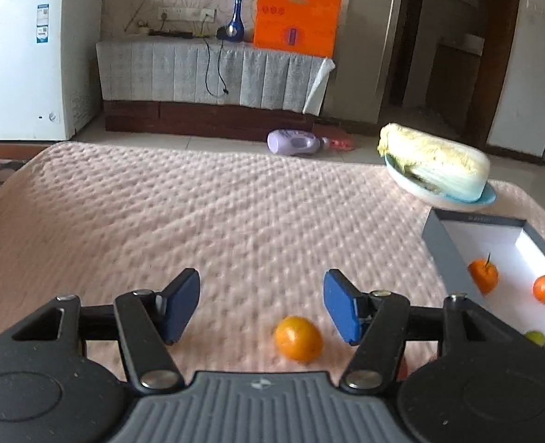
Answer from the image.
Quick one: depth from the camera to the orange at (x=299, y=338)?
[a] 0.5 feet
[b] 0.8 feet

b

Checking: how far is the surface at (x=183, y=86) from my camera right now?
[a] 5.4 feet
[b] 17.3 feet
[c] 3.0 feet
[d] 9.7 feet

a

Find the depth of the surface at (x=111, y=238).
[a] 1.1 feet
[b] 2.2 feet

a

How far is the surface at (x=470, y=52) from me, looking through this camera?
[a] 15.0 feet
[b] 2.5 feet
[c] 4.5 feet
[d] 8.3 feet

d

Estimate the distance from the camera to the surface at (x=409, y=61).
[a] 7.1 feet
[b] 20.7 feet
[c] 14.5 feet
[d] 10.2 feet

d

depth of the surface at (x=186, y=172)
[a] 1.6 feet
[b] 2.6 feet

a

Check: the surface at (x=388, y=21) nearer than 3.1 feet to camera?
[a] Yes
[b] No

b

